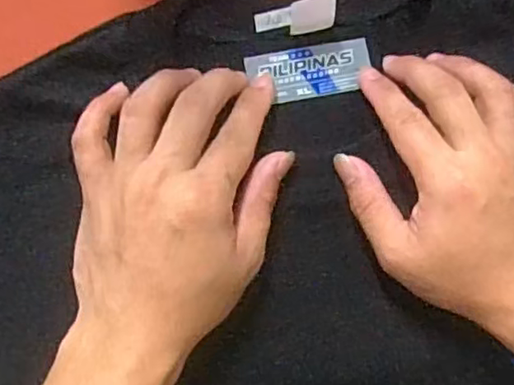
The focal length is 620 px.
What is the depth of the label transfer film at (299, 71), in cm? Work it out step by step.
Opposite edges: (248, 76), (369, 55)
Actual span ~ 6.9 cm
Apparent span = sqrt((369 - 248)**2 + (76 - 55)**2) = 123 px
Distance from the camera = focal length * actual span / apparent span = 620 * 6.9 / 123 = 34.8 cm
